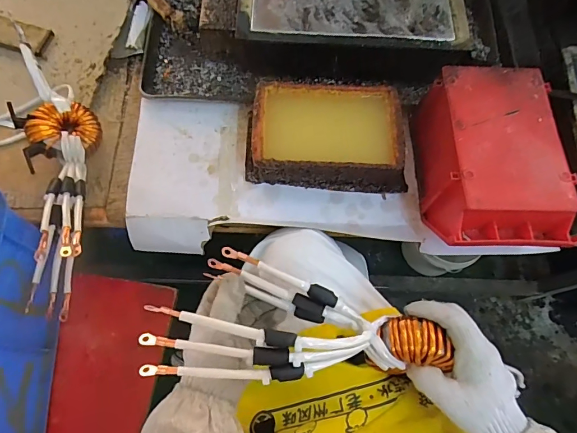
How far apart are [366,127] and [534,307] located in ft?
3.555

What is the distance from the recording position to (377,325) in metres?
0.385

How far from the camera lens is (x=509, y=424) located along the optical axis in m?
0.349

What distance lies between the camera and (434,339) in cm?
36.6

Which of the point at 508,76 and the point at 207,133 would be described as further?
the point at 207,133

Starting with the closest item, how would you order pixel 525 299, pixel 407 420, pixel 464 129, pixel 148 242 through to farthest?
pixel 407 420, pixel 464 129, pixel 148 242, pixel 525 299

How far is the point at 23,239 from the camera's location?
0.501 metres

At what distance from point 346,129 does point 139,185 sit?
30.9 cm

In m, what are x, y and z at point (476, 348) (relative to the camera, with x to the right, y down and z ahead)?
(0.170, 0.119, 0.357)

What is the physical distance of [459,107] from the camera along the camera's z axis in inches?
19.47

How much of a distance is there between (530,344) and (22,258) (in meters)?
1.380

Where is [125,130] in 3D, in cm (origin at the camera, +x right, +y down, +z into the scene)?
(-25.5, -13.4, 62.3)

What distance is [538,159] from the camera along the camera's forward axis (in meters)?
0.466

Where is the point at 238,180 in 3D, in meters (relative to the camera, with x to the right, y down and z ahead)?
(-0.072, -0.052, 0.570)

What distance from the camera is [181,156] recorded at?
0.585 metres

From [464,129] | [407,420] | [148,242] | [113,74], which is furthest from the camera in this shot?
[113,74]

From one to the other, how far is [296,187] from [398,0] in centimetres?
32.4

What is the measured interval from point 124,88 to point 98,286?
32.1 cm

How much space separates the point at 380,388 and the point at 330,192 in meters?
0.268

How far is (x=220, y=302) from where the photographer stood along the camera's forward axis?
38.7 centimetres

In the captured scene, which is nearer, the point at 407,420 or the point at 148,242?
the point at 407,420

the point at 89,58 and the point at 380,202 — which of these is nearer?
the point at 380,202

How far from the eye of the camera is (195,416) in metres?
0.357
